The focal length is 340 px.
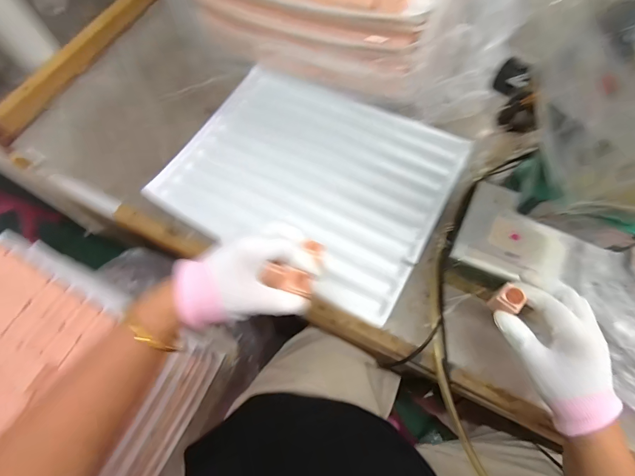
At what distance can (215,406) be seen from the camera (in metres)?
0.589

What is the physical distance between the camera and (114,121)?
58.4cm

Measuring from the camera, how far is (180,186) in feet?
1.683

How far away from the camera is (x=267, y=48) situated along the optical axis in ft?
1.798

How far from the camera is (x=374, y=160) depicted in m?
0.537

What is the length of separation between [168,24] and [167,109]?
179mm

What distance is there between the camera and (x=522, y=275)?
1.181 ft

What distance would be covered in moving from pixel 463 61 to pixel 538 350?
1.488 ft

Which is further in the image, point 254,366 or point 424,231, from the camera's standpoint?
point 254,366

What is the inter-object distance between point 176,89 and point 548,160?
0.596 meters

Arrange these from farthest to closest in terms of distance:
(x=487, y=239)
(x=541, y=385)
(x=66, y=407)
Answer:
(x=487, y=239) → (x=541, y=385) → (x=66, y=407)

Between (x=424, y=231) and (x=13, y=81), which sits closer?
(x=424, y=231)

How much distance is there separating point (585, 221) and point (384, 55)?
0.342 m

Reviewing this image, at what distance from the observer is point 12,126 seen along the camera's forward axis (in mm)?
550

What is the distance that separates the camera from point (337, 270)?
458 mm

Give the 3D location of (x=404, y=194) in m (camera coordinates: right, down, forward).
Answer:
(0.130, -0.065, 0.506)

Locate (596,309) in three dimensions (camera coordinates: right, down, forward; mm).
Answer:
(346, 89, 418)

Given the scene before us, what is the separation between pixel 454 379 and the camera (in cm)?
38.4

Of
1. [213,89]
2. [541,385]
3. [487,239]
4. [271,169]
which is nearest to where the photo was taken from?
[541,385]

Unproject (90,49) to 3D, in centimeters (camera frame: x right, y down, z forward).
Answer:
(-40.6, -33.8, 60.4)

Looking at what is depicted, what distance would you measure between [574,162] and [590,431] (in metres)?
0.227

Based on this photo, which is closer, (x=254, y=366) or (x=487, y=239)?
(x=487, y=239)
